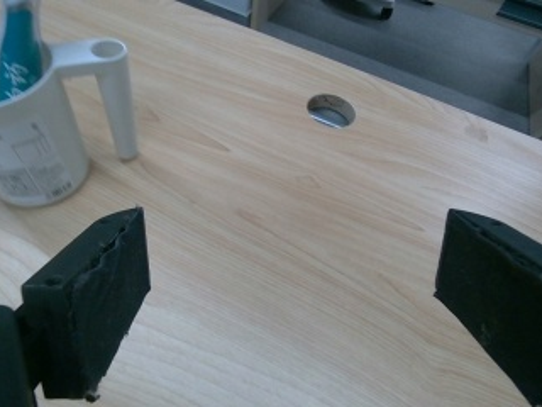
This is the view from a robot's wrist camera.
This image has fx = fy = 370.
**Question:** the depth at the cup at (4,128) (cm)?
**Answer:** 20.0 cm

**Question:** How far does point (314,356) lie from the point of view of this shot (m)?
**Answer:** 0.233 m

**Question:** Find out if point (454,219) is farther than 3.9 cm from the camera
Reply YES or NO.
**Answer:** YES

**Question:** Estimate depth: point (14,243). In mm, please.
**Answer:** 246 mm

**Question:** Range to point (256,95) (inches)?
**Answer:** 14.7 in

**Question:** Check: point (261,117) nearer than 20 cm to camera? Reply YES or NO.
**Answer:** NO

